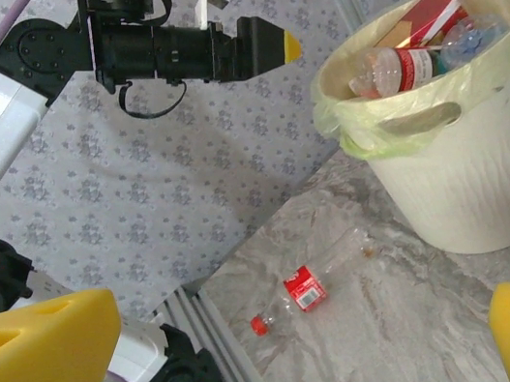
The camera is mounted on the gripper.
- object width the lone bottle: 6.2 cm.
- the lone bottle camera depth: 58.4 cm.
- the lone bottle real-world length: 24.4 cm.
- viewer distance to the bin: 43.7 cm.
